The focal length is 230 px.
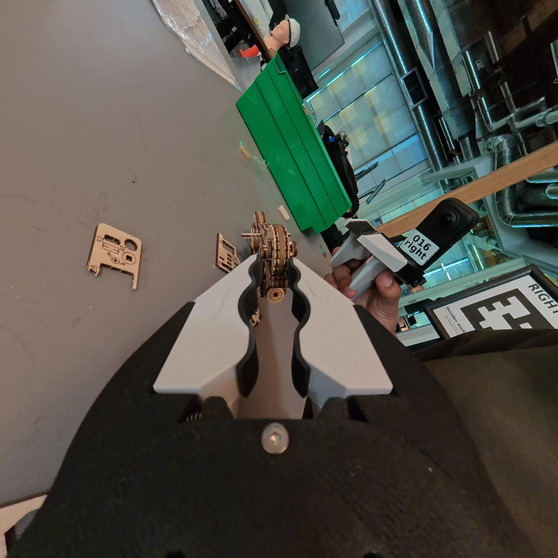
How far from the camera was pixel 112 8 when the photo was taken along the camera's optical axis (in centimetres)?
21.4

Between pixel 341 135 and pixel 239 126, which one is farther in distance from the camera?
pixel 341 135

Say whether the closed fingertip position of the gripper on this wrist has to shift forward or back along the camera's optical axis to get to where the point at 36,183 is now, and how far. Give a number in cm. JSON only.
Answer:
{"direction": "back", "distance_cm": 4.7}

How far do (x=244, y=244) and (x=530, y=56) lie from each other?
458.6cm

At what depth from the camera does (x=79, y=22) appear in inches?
6.68

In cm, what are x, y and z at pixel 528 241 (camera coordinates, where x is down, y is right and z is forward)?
(-53.1, 351.8, 330.1)

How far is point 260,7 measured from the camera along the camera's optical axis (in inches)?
180.69

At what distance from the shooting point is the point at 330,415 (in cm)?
5.8

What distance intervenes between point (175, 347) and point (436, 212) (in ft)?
1.043

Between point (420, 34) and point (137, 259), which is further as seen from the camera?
point (420, 34)

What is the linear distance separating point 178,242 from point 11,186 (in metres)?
0.081

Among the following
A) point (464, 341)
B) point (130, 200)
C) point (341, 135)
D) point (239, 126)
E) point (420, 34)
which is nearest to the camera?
point (130, 200)

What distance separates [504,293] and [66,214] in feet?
3.125

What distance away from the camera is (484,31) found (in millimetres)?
3041

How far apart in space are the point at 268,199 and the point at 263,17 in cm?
665.1

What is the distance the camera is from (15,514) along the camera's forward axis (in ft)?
0.214

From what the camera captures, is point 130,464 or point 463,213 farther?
point 463,213

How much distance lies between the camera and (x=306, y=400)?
0.243m

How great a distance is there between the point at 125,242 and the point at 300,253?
0.988 feet

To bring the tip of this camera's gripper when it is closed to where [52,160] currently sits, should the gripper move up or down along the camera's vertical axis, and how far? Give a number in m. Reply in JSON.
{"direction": "up", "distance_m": 0.044}

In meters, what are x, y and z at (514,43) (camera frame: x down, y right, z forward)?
(-2.849, 2.849, 2.831)

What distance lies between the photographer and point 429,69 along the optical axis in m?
3.838

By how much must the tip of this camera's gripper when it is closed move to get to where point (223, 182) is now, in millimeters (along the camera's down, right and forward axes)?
(-95, -62, 112)

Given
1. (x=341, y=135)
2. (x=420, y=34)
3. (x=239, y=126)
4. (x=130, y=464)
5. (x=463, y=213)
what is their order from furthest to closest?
(x=420, y=34), (x=341, y=135), (x=239, y=126), (x=463, y=213), (x=130, y=464)

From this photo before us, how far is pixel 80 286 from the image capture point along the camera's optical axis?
104mm

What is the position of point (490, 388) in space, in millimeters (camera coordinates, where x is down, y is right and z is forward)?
(111, 215, 238)

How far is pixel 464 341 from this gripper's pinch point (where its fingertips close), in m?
0.354
